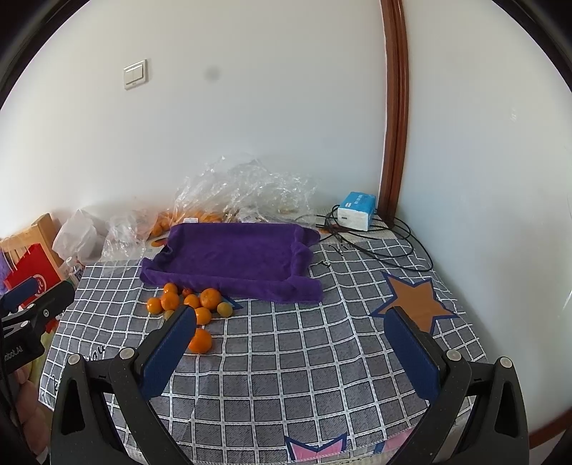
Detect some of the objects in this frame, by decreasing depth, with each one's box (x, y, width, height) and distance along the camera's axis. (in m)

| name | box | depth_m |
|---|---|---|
| clear plastic bag | [172, 157, 144, 70] | 0.615 |
| black cable | [316, 205, 118, 67] | 0.606 |
| blue white box | [337, 192, 39, 39] | 0.563 |
| clear plastic bag | [101, 209, 57, 52] | 0.503 |
| purple towel | [140, 223, 182, 80] | 0.481 |
| orange fruit | [163, 283, 15, 11] | 0.386 |
| orange fruit | [200, 288, 22, 22] | 0.367 |
| orange fruit | [183, 294, 18, 15] | 0.365 |
| orange fruit | [217, 302, 16, 16] | 0.360 |
| orange fruit | [160, 292, 19, 18] | 0.355 |
| orange fruit | [146, 297, 17, 17] | 0.350 |
| orange fruit | [194, 307, 18, 19] | 0.343 |
| orange fruit | [188, 328, 24, 26] | 0.292 |
| gray checkered tablecloth | [40, 243, 445, 221] | 0.274 |

